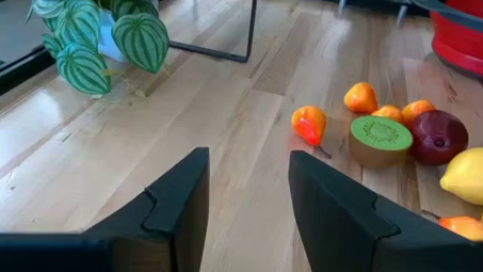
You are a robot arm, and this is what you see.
Query: Given a 0.02 m finger opening, is the dark red fruit at (436, 128) too wide? Return a boolean.
Result: true
Query: Do you think the cut kiwi is too wide for the gripper fingers if they open to 0.03 m? Return a boolean.
Result: true
Query: the move from the dark red fruit at (436, 128) to the cut kiwi at (380, 141) in camera left/right, up/down, forward/back? No need to be exact.
Result: 0.05 m left; 0.01 m down; 0.01 m back
